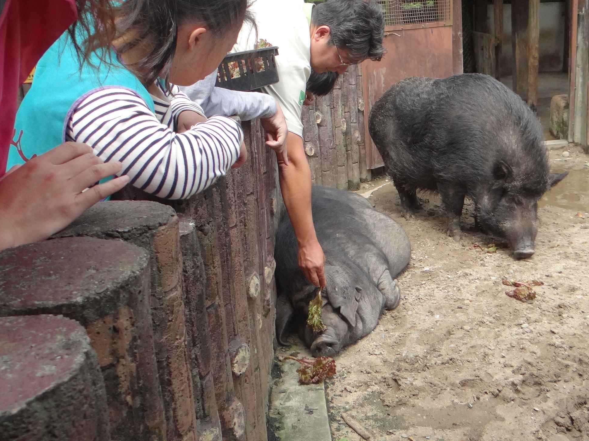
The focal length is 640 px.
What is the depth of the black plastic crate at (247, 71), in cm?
270.7
